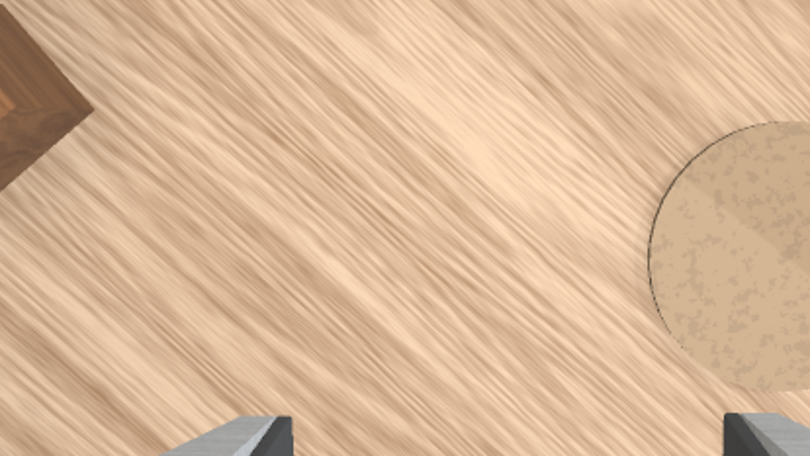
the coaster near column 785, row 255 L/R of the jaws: right
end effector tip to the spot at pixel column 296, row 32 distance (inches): 8.2
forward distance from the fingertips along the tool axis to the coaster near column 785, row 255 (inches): 6.9
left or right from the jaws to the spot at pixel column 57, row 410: left
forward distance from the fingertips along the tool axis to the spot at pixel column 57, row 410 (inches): 6.7
